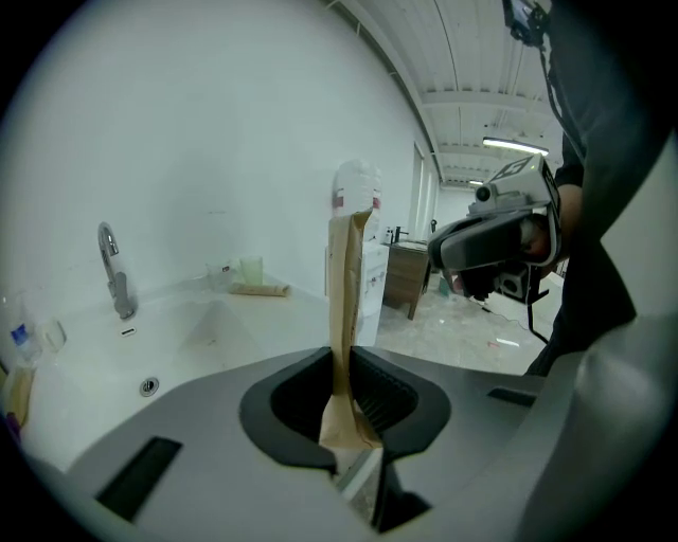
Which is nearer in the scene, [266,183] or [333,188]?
[266,183]

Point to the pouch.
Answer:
[345, 296]

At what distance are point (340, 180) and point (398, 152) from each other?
133.8cm

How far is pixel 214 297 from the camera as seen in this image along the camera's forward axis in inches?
16.84

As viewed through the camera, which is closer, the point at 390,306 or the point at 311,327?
the point at 311,327

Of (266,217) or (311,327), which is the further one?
(266,217)

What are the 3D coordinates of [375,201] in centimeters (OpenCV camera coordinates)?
(20.4, -38.2, 83.0)

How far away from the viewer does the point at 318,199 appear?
0.822m

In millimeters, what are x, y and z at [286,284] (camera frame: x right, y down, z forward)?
(-172, 46, 512)

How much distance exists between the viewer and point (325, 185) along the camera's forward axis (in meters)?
0.838

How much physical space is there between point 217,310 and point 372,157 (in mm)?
1446

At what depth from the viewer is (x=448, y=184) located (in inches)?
161.98

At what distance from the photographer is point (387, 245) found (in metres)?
1.581

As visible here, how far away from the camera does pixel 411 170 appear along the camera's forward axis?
2.041 metres

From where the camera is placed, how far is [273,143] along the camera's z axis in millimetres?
544

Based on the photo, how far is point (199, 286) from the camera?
44.1 cm

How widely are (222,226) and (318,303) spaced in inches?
17.48

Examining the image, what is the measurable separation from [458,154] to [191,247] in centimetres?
482.4
